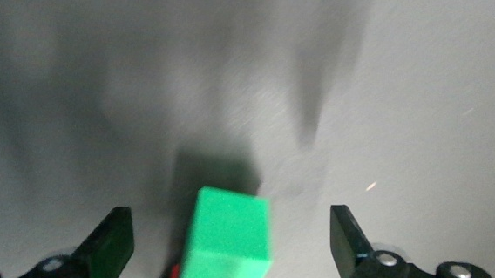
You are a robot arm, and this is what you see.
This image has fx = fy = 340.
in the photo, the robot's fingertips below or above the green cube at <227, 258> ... above
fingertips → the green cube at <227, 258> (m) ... 0.027
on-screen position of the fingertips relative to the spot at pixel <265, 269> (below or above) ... above
